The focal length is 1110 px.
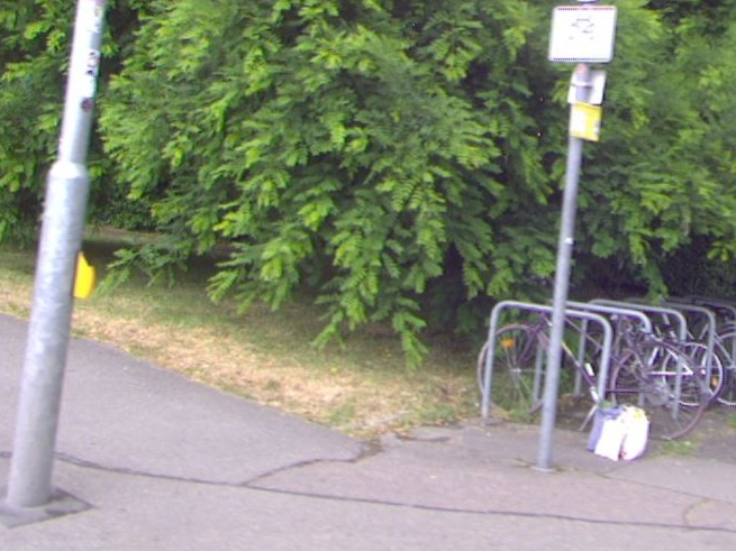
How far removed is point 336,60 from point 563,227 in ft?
8.02

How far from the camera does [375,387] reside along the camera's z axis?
7.98m

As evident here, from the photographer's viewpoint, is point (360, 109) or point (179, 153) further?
point (179, 153)

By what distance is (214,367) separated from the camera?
26.6ft

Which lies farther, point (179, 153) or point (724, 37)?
point (724, 37)

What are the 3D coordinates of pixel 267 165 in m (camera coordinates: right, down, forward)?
(-0.69, -0.75, 7.97)

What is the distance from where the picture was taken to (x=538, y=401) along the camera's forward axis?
25.2 feet

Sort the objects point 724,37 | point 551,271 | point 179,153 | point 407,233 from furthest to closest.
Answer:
point 724,37 → point 179,153 → point 551,271 → point 407,233

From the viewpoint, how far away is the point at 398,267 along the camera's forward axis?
8.31 metres

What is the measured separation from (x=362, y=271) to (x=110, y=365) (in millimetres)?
1787

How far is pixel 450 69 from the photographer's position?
804 cm

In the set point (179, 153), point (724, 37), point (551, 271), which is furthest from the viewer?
point (724, 37)

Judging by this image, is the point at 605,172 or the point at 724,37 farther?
the point at 724,37

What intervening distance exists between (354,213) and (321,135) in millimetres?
568

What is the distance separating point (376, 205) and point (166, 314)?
8.87ft

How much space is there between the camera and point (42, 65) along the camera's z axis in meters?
10.3

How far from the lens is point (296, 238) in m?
7.93

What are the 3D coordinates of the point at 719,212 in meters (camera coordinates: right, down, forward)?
(2.81, -0.48, 8.56)

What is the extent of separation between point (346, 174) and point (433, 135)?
3.16 feet

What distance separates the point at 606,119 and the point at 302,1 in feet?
9.37

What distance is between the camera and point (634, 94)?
7.97 m

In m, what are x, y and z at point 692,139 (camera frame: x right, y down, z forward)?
(2.53, -1.02, 8.38)

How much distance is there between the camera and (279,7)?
7456 millimetres
